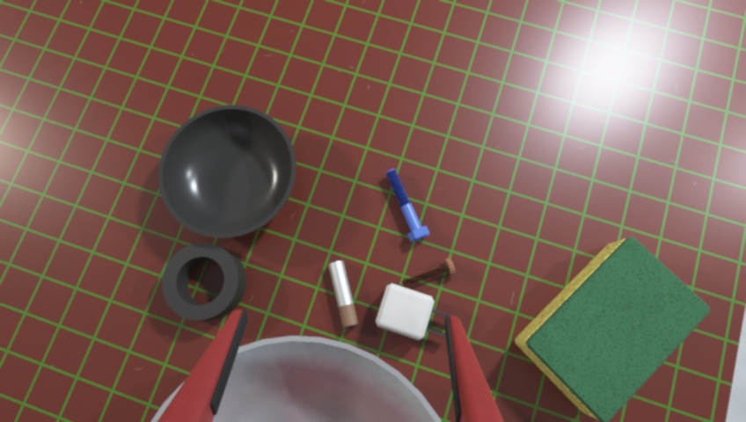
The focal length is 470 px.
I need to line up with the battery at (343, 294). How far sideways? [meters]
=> Left 0.016 meters.
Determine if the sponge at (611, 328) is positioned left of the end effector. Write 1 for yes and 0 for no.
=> 0
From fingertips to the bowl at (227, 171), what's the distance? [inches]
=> 9.4 inches.
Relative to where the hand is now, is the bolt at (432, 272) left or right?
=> Right.
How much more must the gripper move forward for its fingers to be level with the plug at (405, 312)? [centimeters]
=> 12.1 centimeters.
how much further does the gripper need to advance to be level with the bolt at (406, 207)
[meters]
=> 0.180 meters.
